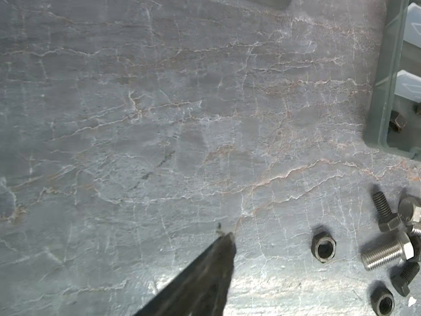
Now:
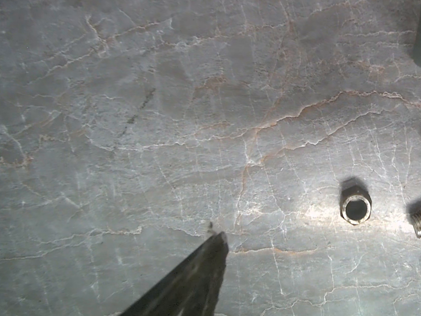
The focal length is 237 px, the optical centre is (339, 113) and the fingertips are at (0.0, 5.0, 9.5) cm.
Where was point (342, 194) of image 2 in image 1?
[314, 238]
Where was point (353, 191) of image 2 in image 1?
[323, 235]
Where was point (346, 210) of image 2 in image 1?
[318, 250]
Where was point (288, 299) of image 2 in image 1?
out of view
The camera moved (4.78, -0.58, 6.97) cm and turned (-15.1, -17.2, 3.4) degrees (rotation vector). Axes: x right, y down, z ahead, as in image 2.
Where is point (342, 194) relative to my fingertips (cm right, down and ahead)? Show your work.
Same point in image 1: (314, 238)
Lens distortion: small
Without the rotation = (314, 238) rotated by (15.1, 17.2, -3.4) degrees = (390, 167)
Parallax in x = 390 − 342 = 48 px
Pixels from centre = 390 − 339 = 51 px
Depth = (focal length × move right − pixels from centre × move ahead) ÷ parallax = (237 × 4.78 − 51 × 6.97) ÷ 48 = (1132.86 − 355.47) ÷ 48 = 777.39 ÷ 48 = 16.2 cm
Right of the camera ≈ 0.2 cm
Down from the camera ≈ 5.1 cm
From the fingertips = (right, down, depth) − fingertips = (0.2, 5.1, 16.2) − (0.0, 5.0, 9.5) = (0.2, 0.1, 6.7) cm
Between the fingers? no
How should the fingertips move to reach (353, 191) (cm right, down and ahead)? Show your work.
Same point in image 1: (323, 235)
Lens distortion: small
Without the rotation = (323, 235) rotated by (15.1, 17.2, -3.4) degrees = (399, 164)
Parallax in x = 399 − 353 = 46 px
Pixels from centre = 399 − 339 = 60 px
Depth = (focal length × move right − pixels from centre × move ahead) ÷ parallax = (237 × 4.78 − 60 × 6.97) ÷ 46 = (1132.86 − 418.2) ÷ 46 = 714.66 ÷ 46 = 15.5 cm
Right of the camera ≈ 0.9 cm
Down from the camera ≈ 4.8 cm
From the fingertips = (right, down, depth) − fingertips = (0.9, 4.8, 15.5) − (0.0, 5.0, 9.5) = (0.9, -0.2, 6.0) cm
Between the fingers? no
